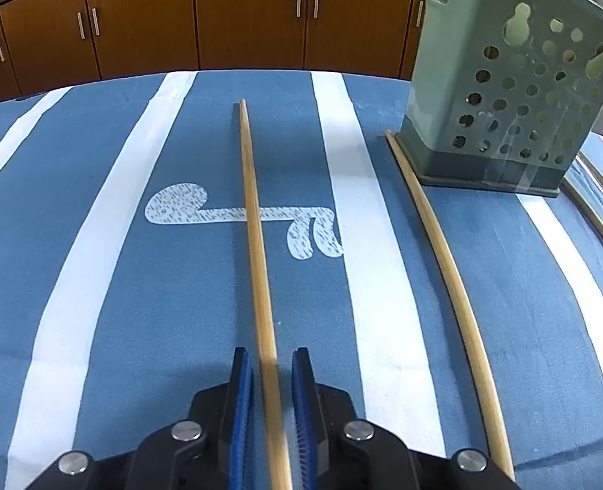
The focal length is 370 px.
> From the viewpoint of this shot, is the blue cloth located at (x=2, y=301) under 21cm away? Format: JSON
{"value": true}
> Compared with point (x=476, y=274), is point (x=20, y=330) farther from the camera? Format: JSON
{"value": false}
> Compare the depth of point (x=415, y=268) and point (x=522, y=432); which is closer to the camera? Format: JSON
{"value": "point (x=522, y=432)"}
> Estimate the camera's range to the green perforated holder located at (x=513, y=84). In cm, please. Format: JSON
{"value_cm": 16.6}
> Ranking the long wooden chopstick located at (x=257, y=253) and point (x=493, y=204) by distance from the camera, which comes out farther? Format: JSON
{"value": "point (x=493, y=204)"}
